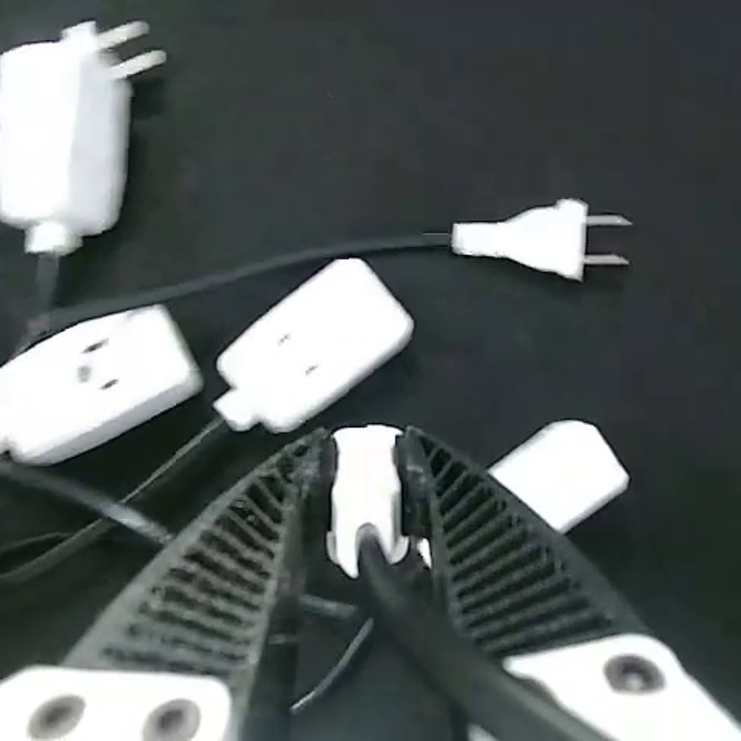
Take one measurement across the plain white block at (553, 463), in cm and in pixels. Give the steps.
Actual size: about 2.7 cm
Edges: (533, 435), (591, 515)
Size in the image = sqrt((591 - 533)^2 + (515 - 435)^2) = 99 px
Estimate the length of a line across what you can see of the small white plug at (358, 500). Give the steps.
Actual size: about 1.2 cm
Edges: (331, 503), (400, 497)
Size in the image = sqrt((400 - 331)^2 + (503 - 497)^2) = 69 px
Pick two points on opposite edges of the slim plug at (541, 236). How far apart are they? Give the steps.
Actual size: about 2.1 cm
Edges: (541, 207), (541, 270)
Size in the image = 270 - 207 = 63 px
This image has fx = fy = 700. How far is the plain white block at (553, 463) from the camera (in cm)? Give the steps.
Depth = focal length * actual size / size in the image = 700 * 2.7 / 99 = 19.1 cm
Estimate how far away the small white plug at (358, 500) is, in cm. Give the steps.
Depth = focal length * actual size / size in the image = 700 * 1.2 / 69 = 12.2 cm
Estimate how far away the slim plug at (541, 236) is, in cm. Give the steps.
Depth = focal length * actual size / size in the image = 700 * 2.1 / 63 = 23.3 cm
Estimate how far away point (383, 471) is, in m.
0.126
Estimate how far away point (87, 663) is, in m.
0.079
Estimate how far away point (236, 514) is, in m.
0.109
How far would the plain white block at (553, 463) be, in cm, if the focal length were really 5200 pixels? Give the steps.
Depth = focal length * actual size / size in the image = 5200 * 2.7 / 99 = 141.8 cm
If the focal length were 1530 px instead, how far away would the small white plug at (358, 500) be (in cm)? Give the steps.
Depth = focal length * actual size / size in the image = 1530 * 1.2 / 69 = 26.6 cm
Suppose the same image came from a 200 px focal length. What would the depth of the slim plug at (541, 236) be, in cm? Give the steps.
Depth = focal length * actual size / size in the image = 200 * 2.1 / 63 = 6.7 cm
